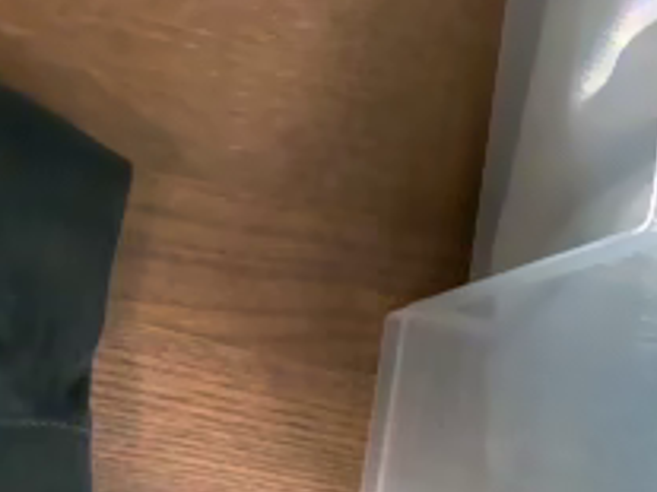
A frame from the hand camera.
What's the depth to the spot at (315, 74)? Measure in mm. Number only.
264

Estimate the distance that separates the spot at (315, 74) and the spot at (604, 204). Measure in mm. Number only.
79

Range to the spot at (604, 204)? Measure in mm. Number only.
234

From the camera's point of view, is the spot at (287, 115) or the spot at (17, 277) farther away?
spot at (287, 115)

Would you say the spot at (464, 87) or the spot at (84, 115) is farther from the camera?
spot at (464, 87)

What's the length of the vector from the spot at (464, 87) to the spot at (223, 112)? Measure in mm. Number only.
69

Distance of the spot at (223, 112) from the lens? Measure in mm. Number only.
253

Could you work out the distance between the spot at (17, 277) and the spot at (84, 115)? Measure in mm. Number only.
49

